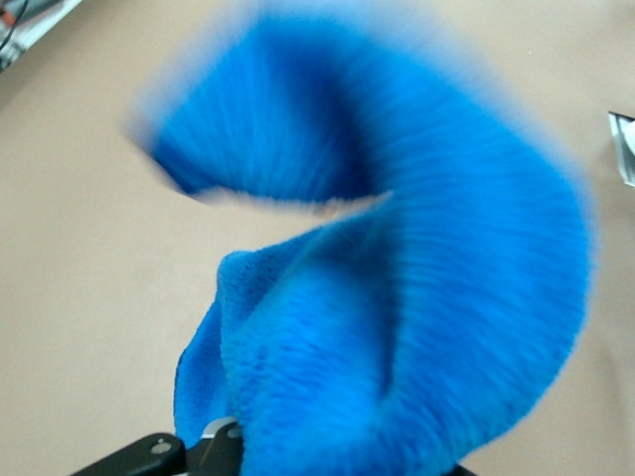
Q1. Which is the more distant of pixel (623, 104) and the towel at (397, 301)?
A1. pixel (623, 104)

Q2. Depth check: is pixel (143, 363) in front of pixel (504, 26) from the camera's point of view?
A2. yep

Q3. What is the depth value of pixel (14, 269) (inches)? Digits only.
A3. 17.0

